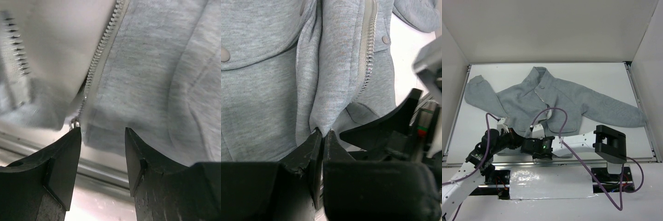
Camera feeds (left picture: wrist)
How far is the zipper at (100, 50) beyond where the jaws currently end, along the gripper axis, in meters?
0.03
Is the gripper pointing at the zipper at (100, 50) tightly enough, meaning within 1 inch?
No.
